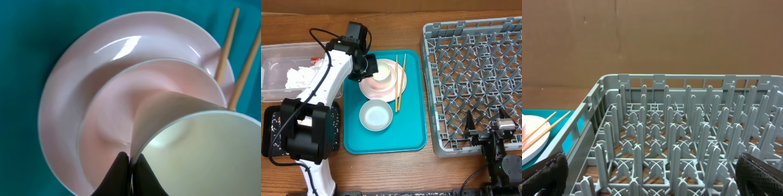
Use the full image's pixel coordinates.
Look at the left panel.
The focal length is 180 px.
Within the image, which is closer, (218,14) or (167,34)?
(167,34)

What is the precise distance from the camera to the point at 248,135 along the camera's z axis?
10.0 centimetres

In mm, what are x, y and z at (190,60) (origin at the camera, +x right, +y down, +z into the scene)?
(56, -35, 166)

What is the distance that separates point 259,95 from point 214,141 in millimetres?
128

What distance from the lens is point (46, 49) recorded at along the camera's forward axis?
0.465 feet

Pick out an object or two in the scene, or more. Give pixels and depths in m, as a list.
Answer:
- small white cup (212, 155): 0.127 m
- pale pink plate (65, 86): 0.141 m
- pink bowl (114, 109): 0.161 m

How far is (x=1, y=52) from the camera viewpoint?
5.25 inches

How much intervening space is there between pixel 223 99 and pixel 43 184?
0.610 feet

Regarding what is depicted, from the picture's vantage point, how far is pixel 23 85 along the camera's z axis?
0.14 meters

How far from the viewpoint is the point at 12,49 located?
135 millimetres

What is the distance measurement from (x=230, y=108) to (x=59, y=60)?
15.8 centimetres

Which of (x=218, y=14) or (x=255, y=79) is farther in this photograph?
(x=255, y=79)

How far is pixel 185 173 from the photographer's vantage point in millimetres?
131

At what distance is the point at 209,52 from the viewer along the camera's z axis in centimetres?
16.1

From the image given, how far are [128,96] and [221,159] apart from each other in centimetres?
8.7

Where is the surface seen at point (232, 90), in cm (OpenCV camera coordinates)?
(10.0, -0.7, 17.2)

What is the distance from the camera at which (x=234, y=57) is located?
0.19m

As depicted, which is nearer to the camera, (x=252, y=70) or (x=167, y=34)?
(x=167, y=34)
